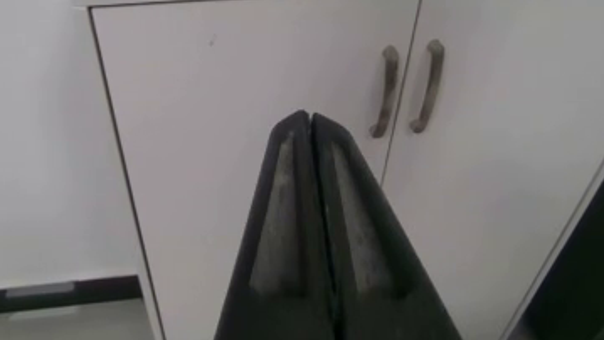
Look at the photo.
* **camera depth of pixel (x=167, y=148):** 0.505 metres
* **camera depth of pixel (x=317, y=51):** 0.461 metres
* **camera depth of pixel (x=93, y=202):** 0.882 metres
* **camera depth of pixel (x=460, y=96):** 0.542 metres
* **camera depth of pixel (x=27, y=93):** 0.705 metres
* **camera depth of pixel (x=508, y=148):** 0.618 metres
